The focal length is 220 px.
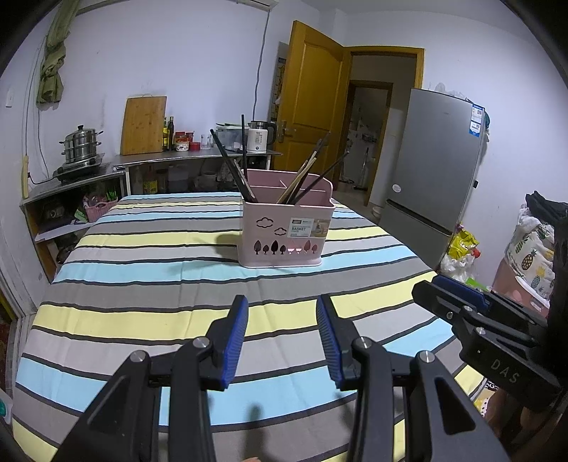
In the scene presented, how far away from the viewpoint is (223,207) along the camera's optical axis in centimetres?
54.6

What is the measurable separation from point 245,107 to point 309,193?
1.704m

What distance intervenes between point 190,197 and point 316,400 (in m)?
0.611

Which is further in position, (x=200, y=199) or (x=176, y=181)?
(x=176, y=181)

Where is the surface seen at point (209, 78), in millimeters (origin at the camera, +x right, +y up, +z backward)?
(-560, 1303, -1291)

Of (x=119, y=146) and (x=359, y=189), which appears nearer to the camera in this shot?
(x=119, y=146)

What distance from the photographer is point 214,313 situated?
0.254 m

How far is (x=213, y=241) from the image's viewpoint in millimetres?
396

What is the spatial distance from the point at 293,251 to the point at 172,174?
1.437 m

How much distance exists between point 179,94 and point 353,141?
3185mm

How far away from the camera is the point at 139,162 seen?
3.138ft

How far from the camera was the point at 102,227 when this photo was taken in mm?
366

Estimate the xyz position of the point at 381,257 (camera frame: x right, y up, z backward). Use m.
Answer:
(0.207, -0.028, -0.417)

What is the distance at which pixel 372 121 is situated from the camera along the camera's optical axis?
326.0cm

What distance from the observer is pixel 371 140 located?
361.0 cm

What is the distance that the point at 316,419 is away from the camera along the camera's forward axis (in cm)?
15.5

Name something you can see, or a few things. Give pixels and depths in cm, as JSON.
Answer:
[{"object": "striped tabletop", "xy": [142, 284], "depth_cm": 26.7}, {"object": "utensil basket", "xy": [284, 231], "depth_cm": 33.2}]

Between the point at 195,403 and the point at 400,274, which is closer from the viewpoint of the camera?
the point at 195,403
